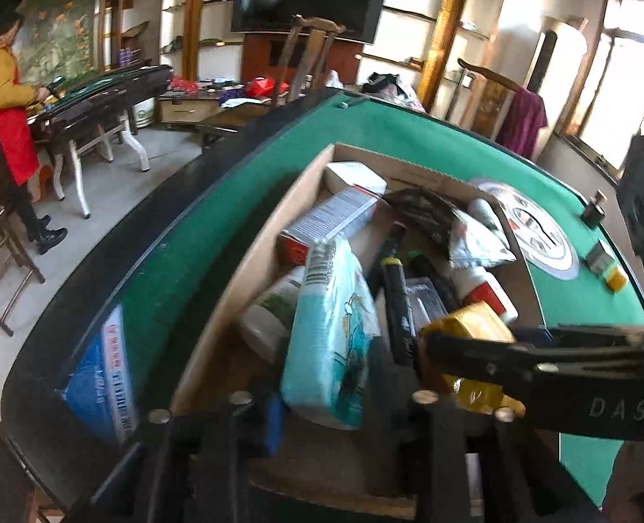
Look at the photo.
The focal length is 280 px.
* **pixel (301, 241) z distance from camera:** 7.0 in
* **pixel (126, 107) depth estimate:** 42.5 in
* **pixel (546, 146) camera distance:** 57.6 in
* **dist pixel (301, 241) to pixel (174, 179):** 7.4 in
